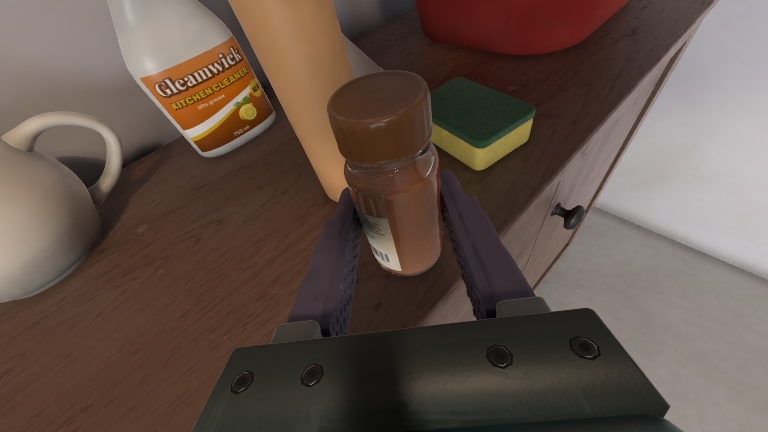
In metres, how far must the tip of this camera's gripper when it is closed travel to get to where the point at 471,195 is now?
0.09

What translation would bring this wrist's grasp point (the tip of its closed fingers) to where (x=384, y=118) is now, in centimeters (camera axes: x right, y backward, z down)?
(-0.8, 7.7, -1.6)

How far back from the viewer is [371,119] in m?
0.09

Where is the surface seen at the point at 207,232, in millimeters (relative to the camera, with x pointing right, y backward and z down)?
(-163, -259, 15)

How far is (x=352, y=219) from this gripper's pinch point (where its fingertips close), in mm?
46

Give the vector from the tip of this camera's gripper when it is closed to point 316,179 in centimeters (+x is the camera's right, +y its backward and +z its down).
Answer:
(-7.5, -11.0, -2.1)

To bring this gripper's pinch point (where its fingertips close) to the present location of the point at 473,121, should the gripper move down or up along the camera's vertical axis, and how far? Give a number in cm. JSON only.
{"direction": "up", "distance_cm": 6.4}

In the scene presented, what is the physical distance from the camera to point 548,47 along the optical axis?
334mm

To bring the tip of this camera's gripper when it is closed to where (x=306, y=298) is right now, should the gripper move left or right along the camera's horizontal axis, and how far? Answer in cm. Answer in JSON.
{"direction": "left", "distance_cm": 3.4}

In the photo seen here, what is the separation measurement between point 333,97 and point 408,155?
1.42 inches

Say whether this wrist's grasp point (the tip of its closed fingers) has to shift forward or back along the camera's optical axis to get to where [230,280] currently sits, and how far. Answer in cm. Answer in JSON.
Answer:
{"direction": "forward", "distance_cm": 5.2}

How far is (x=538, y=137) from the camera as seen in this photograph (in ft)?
0.83

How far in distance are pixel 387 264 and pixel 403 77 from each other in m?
0.10

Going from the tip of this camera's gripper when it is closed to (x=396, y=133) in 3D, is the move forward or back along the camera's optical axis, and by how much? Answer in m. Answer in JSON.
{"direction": "back", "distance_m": 0.073}

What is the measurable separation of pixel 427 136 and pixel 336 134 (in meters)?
0.03

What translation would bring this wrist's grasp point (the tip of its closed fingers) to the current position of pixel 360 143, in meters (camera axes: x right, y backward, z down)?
(-0.017, 0.071, -0.010)

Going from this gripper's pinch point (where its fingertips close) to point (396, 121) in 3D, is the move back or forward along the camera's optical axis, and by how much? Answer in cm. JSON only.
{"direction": "back", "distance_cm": 7.7}

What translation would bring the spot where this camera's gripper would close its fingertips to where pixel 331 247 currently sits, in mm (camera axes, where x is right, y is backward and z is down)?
(-30, 55, 27)

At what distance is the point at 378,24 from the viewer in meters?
0.52

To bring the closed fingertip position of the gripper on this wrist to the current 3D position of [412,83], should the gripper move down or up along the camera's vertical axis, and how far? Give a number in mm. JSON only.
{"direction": "up", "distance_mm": 33}
